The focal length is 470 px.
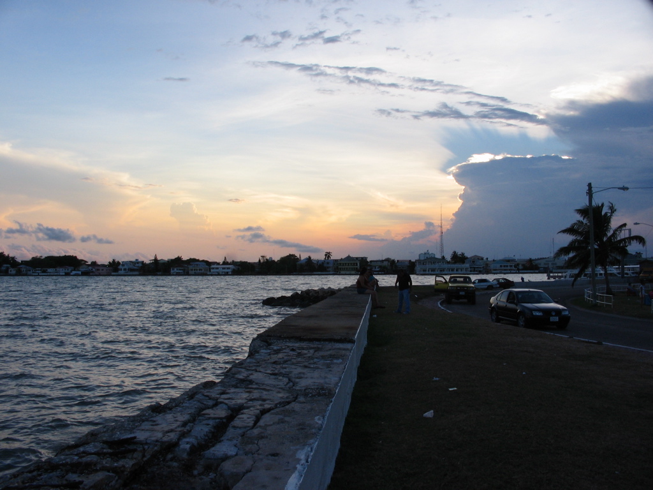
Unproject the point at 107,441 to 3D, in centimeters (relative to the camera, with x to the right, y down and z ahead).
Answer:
(-164, 147, 352)

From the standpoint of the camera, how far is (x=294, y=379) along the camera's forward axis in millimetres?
5434

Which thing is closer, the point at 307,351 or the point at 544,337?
the point at 307,351

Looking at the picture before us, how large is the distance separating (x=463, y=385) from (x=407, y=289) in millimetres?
10362

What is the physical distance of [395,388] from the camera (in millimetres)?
7312

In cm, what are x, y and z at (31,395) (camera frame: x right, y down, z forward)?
(-741, 379, 1180)

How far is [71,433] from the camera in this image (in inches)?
358

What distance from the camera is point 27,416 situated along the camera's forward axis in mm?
10094

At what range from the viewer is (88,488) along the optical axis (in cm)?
281

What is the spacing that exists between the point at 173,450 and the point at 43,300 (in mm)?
55794

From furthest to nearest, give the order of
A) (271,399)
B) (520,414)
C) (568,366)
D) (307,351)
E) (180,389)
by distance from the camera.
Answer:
1. (180,389)
2. (568,366)
3. (307,351)
4. (520,414)
5. (271,399)

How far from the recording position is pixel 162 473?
10.1 feet

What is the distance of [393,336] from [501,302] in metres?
8.65

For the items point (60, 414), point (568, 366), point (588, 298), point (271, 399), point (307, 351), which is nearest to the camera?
point (271, 399)

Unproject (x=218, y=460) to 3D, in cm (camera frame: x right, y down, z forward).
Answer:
(-75, 150, 326)

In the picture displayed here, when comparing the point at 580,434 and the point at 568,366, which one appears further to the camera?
the point at 568,366

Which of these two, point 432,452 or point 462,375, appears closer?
point 432,452

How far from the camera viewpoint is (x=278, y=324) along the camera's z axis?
33.7 feet

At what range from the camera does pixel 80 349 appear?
18.9 metres

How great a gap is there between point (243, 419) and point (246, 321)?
84.9 feet

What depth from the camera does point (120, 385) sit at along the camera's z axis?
12789mm

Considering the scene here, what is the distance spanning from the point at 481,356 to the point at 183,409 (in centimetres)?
685

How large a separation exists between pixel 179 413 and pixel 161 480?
1.20 meters
